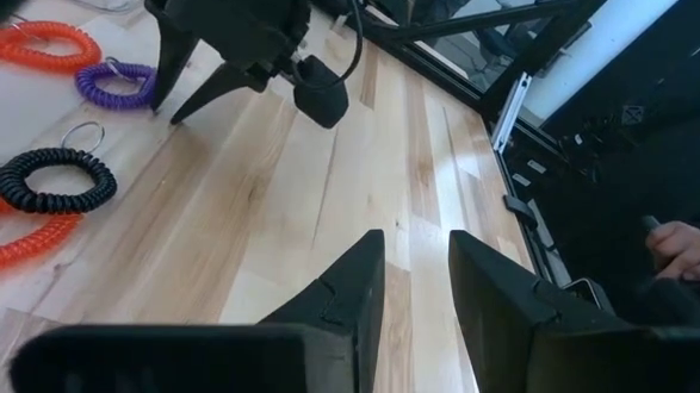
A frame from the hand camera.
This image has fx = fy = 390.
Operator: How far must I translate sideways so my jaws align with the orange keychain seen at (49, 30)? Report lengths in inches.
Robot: 9.5 in left
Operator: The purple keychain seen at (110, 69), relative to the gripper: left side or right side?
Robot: left
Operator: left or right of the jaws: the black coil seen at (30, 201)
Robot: left
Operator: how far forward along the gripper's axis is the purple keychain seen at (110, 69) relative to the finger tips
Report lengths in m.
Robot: approx. 0.189 m
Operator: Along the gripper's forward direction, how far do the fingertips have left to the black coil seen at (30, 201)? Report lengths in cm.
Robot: approx. 6.7 cm
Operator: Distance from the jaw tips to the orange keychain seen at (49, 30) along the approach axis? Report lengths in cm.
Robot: approx. 18.7 cm
